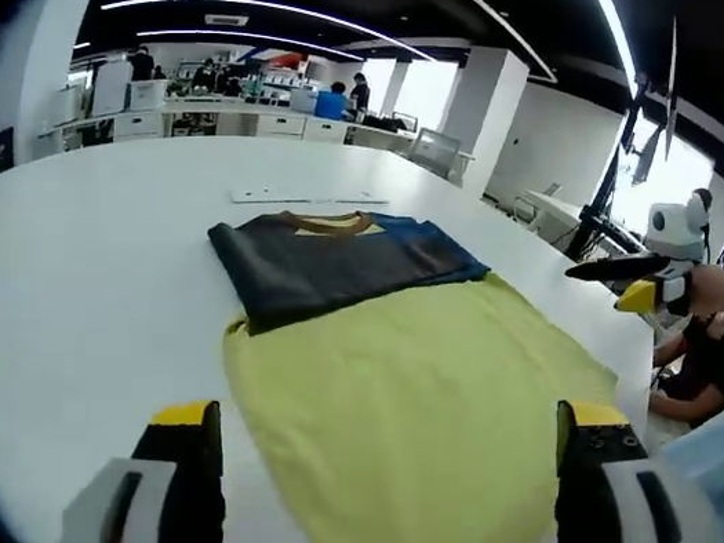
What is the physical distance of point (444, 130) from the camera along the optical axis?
410.3cm

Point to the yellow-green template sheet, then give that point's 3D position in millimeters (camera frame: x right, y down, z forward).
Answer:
(414,414), at (35, 98, 181)

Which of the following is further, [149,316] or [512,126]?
[512,126]

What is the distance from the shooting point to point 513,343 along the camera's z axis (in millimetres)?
271

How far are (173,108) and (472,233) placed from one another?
239.3 centimetres

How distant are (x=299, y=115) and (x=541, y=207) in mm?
2074

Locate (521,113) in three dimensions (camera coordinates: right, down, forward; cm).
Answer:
(275.7, -285.4, 403.3)

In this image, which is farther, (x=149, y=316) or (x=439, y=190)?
(x=439, y=190)

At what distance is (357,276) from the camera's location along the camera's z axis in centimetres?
30.1

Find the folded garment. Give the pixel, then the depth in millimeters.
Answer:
[334, 254], 328 millimeters

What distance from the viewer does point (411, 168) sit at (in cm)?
95.8

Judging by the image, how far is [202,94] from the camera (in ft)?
12.463

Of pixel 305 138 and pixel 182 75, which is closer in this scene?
pixel 305 138

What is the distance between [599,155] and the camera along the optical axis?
314.1cm

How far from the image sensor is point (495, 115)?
3.559 meters

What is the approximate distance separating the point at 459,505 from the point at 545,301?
0.354 meters

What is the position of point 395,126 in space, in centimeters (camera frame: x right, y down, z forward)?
(32.1, -152.9, 277.2)

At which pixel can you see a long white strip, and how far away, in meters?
(304, 195), 0.478 meters

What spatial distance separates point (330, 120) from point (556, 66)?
12.473 ft

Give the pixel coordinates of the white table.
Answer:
[69,276]

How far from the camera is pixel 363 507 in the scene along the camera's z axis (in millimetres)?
119
